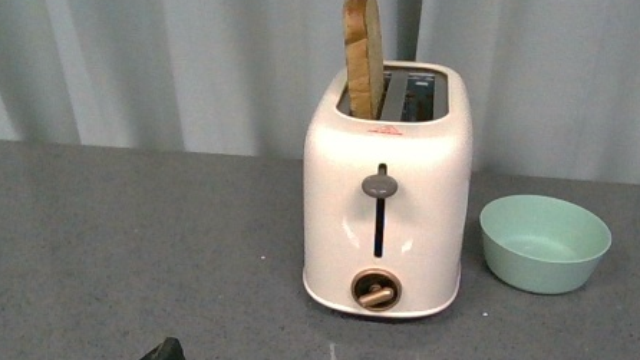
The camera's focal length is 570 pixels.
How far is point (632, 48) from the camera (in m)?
0.643
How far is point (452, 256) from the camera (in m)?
0.449
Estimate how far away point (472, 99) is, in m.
0.698
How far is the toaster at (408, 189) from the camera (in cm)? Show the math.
Actual span ≈ 12.1 cm
Endpoints: (303, 186), (467, 192)
Span in the image = √((467 - 303)² + (192 - 186)²) = 164 px
Distance from the camera = focal length × actual span / span in the image = 570 × 12.1 / 164 = 42.1 cm
